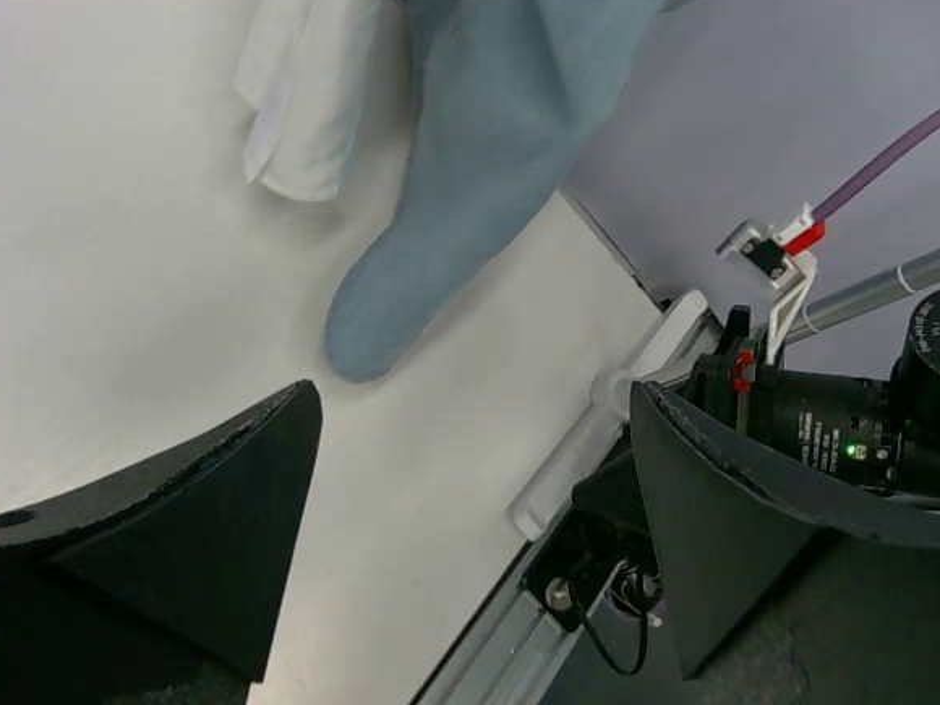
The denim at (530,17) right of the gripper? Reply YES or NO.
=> YES.
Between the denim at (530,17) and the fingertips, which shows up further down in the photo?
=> The fingertips.
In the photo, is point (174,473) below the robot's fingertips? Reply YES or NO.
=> YES.
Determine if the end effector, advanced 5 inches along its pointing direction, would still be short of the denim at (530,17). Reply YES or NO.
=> YES.
